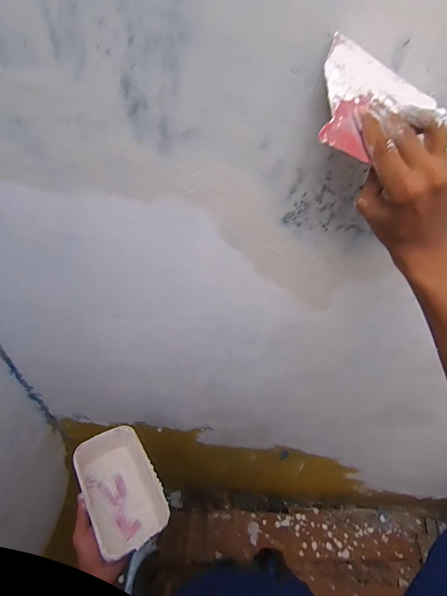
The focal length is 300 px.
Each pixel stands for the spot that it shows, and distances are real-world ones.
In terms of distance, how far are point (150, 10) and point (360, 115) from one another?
20.3cm

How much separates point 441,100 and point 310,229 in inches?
7.12

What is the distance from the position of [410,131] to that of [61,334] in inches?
25.87

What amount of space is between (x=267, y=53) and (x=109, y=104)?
16.5 centimetres

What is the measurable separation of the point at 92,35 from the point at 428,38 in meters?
0.301

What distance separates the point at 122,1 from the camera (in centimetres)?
26.0

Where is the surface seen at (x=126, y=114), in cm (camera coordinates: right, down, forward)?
(-10.2, -19.4, 32.2)

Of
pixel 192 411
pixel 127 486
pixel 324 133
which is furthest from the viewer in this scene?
pixel 192 411

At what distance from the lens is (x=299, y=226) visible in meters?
0.411

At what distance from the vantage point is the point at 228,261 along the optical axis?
448mm

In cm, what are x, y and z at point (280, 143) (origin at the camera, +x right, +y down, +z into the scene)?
(6.3, -17.1, 33.7)

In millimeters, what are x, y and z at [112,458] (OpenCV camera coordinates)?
(-217, 311, 591)

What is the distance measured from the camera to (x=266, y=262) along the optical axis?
1.483 ft

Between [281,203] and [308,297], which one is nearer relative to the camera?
[281,203]

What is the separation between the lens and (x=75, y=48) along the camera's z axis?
28.1cm

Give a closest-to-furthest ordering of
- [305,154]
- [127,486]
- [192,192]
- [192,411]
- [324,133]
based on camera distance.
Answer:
1. [324,133]
2. [305,154]
3. [192,192]
4. [127,486]
5. [192,411]

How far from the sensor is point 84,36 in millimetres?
275

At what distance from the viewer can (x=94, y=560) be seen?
0.475 metres

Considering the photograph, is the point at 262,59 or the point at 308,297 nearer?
the point at 262,59

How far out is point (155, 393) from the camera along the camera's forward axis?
779 millimetres

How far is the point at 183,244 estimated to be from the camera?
0.430m

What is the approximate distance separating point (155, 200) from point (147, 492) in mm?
516
